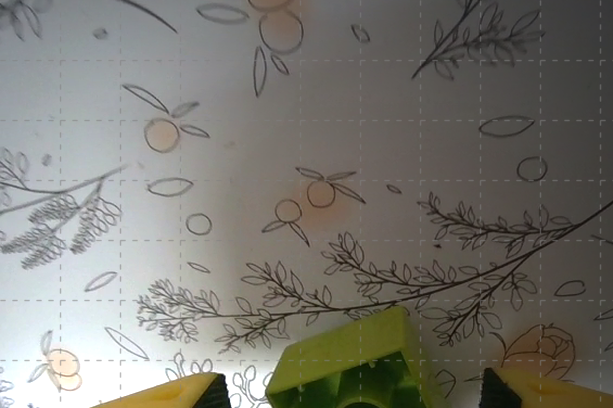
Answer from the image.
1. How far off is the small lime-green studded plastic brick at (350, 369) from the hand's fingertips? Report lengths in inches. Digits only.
0.2
